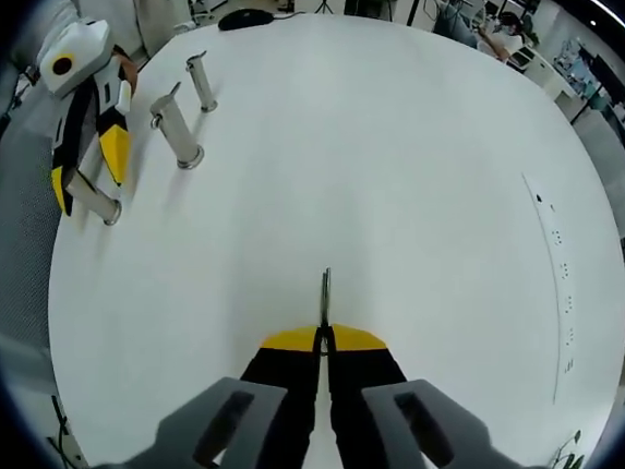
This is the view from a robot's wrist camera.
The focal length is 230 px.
Give me the direct distance from the spot at (146, 361) to the spot at (207, 56). I need it in cm. A rough figure will do. 40
Which one is less deep in the scene, the spot at (397, 71) or the spot at (305, 201)? spot at (305, 201)
Does the spot at (120, 178) sit beyond the 22cm mark from the camera? Answer yes or no. no
How far into the scene is the spot at (411, 63), counting from the camera (cm)? A rough figure will do. 26
How far is the spot at (280, 216) from the spot at (397, 71) (cm)? A rough figure will do. 27
Find out if the spot at (207, 56) is farther than 50cm from the camera
Answer yes or no. no
I'd like the distance from the camera to the spot at (146, 361). I need it in cm. A rough figure will do. 12
